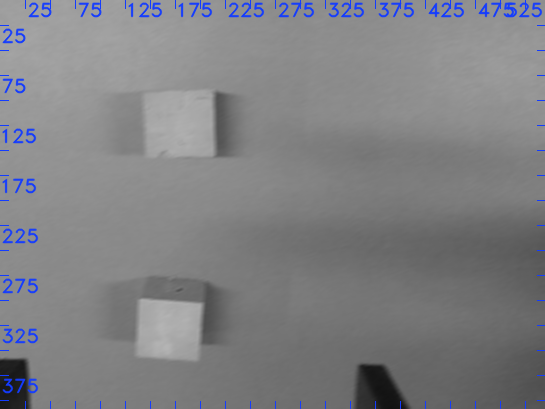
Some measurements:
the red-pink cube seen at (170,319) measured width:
6 cm
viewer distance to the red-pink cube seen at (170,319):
52 cm
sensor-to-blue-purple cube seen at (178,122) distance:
49 cm
